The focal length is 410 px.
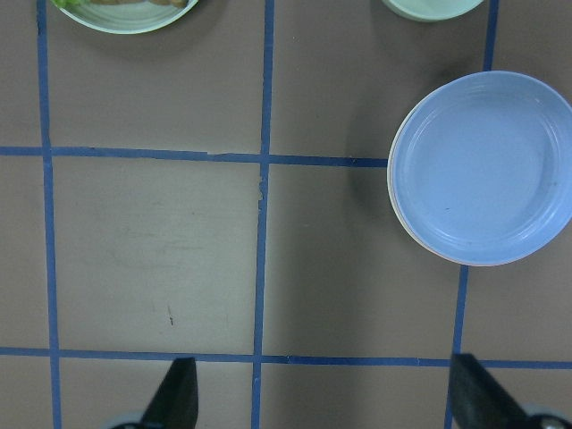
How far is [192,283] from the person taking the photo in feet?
1.583

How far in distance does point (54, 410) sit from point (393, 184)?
1.585ft

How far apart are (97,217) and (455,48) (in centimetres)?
43.9

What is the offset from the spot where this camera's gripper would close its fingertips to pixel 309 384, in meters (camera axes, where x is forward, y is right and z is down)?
(0.344, 0.013, 0.148)

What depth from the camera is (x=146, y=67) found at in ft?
1.464

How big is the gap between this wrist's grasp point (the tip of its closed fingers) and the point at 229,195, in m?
0.329

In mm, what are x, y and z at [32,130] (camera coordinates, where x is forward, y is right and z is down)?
(451, -279, -94)

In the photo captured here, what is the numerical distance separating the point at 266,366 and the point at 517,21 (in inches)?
19.10

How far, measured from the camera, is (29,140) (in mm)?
452

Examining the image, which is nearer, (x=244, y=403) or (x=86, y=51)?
(x=86, y=51)

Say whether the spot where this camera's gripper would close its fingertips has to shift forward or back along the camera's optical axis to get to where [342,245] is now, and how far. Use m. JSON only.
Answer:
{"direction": "forward", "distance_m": 0.321}

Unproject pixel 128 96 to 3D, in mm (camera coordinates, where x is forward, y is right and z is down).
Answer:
(449, -174, -130)

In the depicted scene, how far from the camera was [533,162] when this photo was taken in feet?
1.525

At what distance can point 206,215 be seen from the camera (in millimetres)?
471

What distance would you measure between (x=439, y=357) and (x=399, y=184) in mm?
222

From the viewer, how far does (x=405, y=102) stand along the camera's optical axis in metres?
0.461

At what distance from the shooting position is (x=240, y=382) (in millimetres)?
502

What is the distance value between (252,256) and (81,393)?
0.267 m

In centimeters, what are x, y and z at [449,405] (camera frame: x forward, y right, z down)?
(51.4, 19.9, 23.5)

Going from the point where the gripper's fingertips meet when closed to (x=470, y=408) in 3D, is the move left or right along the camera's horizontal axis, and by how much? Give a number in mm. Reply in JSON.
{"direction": "right", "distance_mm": 45}

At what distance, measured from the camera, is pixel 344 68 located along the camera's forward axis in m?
0.454

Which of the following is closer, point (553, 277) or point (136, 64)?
point (136, 64)

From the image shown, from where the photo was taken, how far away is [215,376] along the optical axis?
1.640ft

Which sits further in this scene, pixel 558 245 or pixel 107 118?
pixel 558 245

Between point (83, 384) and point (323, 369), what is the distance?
0.290 metres
